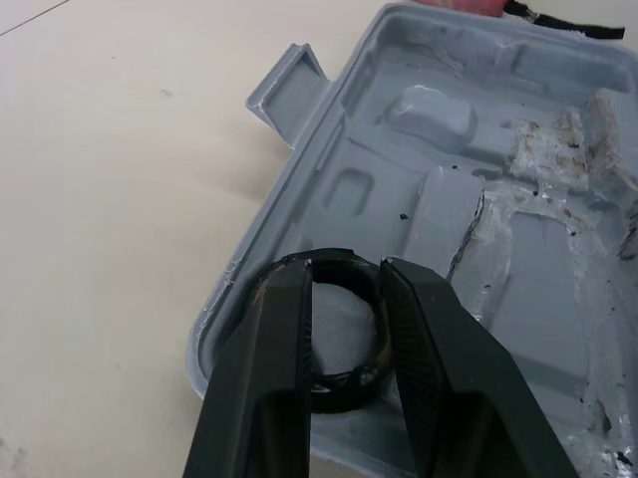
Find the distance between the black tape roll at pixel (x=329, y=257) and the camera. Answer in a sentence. The estimated depth of the black tape roll at pixel (x=329, y=257) from the camera is 10.8cm.
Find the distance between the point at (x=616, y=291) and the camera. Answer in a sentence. The estimated depth of the point at (x=616, y=291) from the camera is 10.9cm.
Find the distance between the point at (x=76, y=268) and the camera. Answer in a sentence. The estimated depth of the point at (x=76, y=268) from the camera is 11.6cm.
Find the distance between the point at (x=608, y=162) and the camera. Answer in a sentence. The estimated depth of the point at (x=608, y=162) from the camera is 13.1cm.
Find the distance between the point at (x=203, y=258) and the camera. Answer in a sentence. The estimated depth of the point at (x=203, y=258) from the camera is 11.6cm.
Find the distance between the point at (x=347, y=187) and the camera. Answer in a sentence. The estimated depth of the point at (x=347, y=187) from the camera is 12.7cm.
